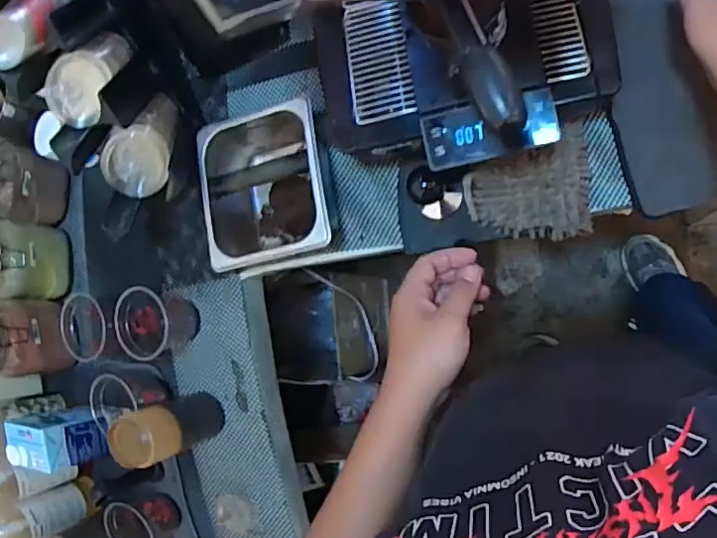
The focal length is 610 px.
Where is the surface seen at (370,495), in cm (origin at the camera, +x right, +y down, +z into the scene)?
(0.1, 19.3, 50.1)

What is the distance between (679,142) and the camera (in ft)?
2.076

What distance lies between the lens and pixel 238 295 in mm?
840

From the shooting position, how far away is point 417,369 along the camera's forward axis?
534 millimetres

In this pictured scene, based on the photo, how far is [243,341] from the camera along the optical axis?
83.8 centimetres

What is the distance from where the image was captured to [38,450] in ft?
2.304

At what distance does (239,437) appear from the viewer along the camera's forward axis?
827 mm

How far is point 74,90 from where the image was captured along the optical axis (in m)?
0.659

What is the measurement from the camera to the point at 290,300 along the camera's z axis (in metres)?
1.377

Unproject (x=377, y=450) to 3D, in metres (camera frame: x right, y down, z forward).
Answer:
(0.010, 0.158, 0.520)

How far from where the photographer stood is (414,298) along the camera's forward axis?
55.7cm

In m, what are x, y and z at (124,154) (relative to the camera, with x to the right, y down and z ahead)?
(-0.306, -0.132, 0.732)
